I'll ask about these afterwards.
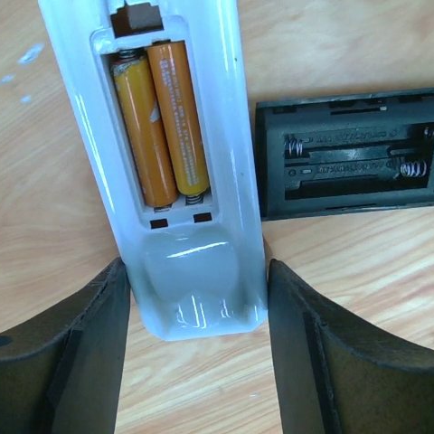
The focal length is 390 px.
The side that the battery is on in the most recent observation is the left.
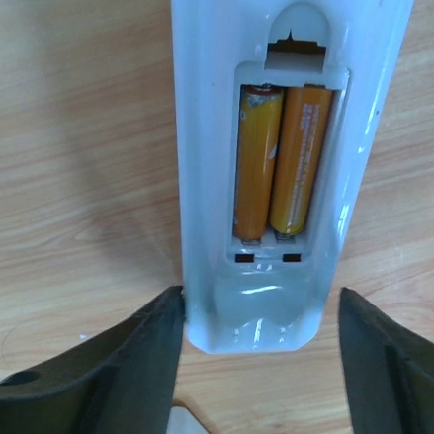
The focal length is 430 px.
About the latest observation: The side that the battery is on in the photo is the right.
